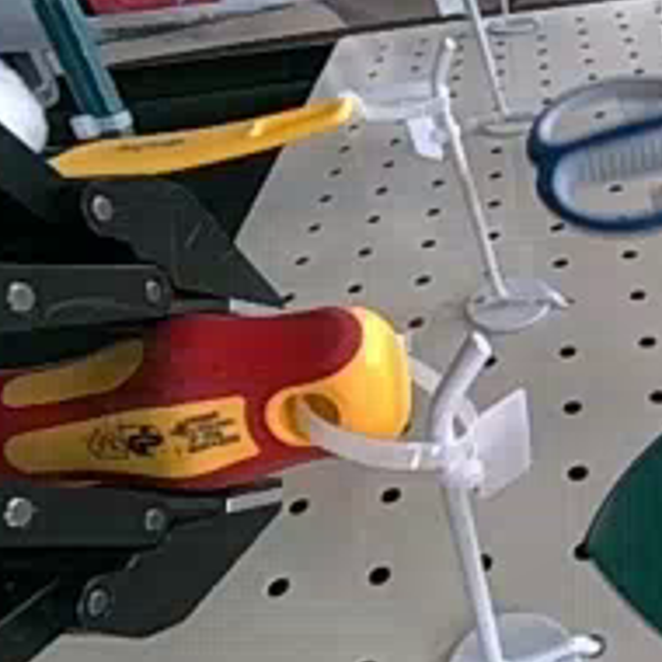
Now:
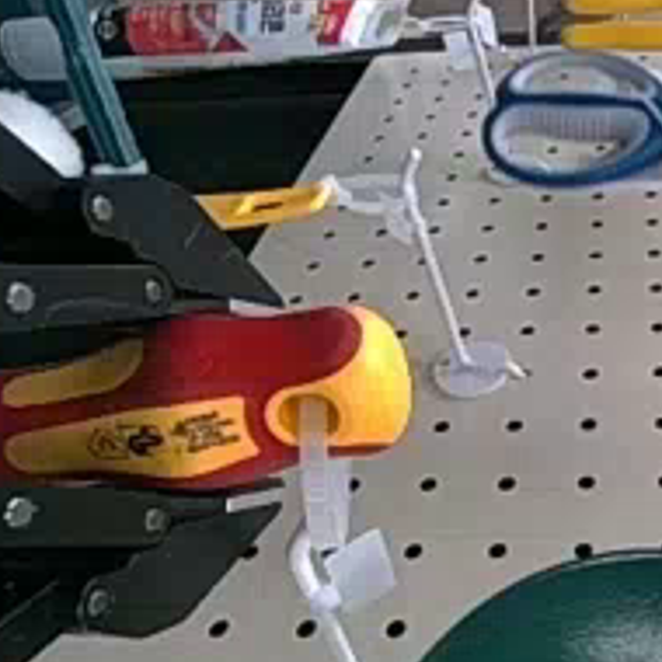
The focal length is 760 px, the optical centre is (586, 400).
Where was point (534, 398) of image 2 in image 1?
[583, 324]
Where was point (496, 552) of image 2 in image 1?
[576, 474]
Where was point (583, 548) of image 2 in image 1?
out of view
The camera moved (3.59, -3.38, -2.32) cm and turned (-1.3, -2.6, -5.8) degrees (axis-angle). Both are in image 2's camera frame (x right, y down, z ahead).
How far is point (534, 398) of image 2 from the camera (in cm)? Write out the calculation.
Match in image 1: (583, 324)
Lens distortion: small
Corrected for the turn = (583, 324) rotated by (1.3, 2.6, 5.8) degrees = (626, 308)
Parallax in x = 626 − 534 = 92 px
Pixels from centre = 626 − 586 = 40 px
Depth = (focal length × move right − pixels from centre × move ahead) / parallax = (760 × 3.59 − 40 × (-2.32)) / 92 = (2728.4 − (-92.8)) / 92 = 2821.2 / 92 = 30.7 cm
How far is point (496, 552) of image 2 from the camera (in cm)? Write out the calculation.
Match in image 1: (576, 474)
Lens distortion: small
Corrected for the turn = (576, 474) rotated by (1.3, 2.6, 5.8) degrees = (604, 457)
Parallax in x = 604 − 496 = 108 px
Pixels from centre = 604 − 586 = 18 px
Depth = (focal length × move right − pixels from centre × move ahead) / parallax = (760 × 3.59 − 18 × (-2.32)) / 108 = (2728.4 − (-41.76)) / 108 = 2770.16 / 108 = 25.6 cm
